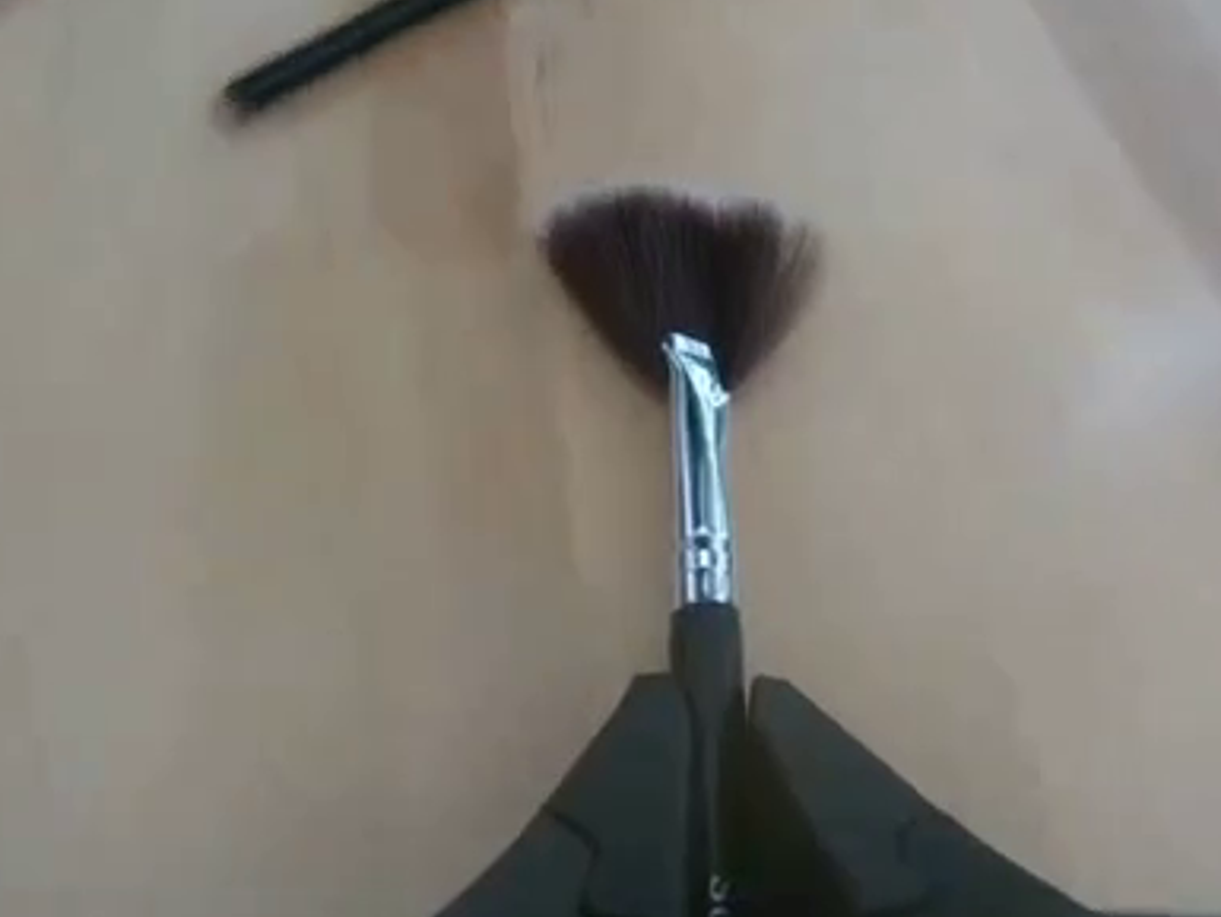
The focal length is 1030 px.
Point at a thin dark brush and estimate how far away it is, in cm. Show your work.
Position in the image: (670, 261)
Endpoints: (555, 271), (800, 305)
Apparent span = √((800 - 555)² + (305 - 271)²) = 247 px
Real span ≈ 3.6 cm
Distance = focal length · real span / apparent span = 1030 · 3.6 / 247 = 15.0 cm
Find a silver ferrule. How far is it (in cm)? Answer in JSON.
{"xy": [699, 398], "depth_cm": 13.4}
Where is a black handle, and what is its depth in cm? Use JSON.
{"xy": [255, 80], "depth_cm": 15.8}
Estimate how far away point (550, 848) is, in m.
0.068
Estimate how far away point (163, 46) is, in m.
0.162
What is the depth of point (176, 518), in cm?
12.0
